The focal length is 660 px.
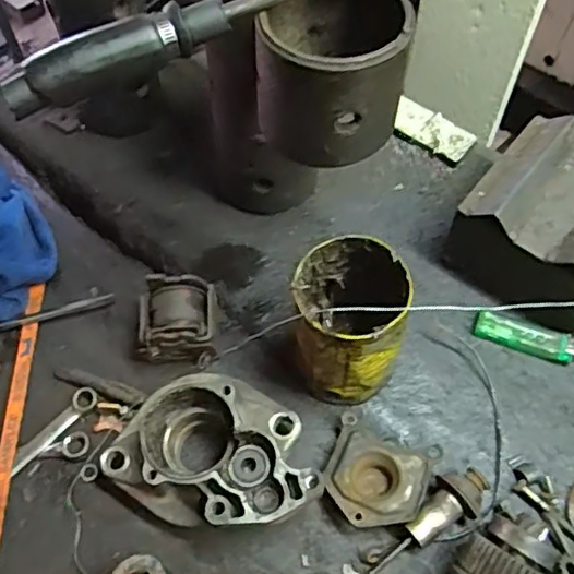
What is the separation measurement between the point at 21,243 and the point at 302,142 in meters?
0.269

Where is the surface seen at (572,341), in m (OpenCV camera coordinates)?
(0.217, 0.041, 0.508)

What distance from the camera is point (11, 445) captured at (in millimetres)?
480

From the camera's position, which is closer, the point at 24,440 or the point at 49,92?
the point at 49,92

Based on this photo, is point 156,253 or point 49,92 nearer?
point 49,92

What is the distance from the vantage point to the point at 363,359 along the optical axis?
43.0 centimetres

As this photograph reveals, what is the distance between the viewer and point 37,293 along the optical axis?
0.550 meters

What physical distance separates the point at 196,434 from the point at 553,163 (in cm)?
33.7

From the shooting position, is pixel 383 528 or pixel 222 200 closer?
pixel 383 528

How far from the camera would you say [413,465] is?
0.445 meters

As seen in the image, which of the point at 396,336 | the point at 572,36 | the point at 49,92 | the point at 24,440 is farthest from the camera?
the point at 572,36

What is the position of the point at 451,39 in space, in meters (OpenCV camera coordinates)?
(0.181, -0.273, 0.737)

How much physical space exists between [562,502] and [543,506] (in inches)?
0.59

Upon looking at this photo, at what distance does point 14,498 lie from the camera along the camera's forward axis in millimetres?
468

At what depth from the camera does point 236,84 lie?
19.14 inches

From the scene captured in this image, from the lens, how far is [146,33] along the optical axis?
1.143 feet

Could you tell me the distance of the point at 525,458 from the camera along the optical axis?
46.8 cm

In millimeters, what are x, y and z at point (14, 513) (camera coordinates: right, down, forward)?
(-195, 162, 461)

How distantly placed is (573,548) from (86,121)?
550mm

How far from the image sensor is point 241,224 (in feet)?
1.904

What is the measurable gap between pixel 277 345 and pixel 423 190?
202mm

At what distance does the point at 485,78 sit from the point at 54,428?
56.9 centimetres

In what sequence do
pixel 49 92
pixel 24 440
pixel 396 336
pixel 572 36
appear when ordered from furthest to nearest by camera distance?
pixel 572 36 → pixel 24 440 → pixel 396 336 → pixel 49 92
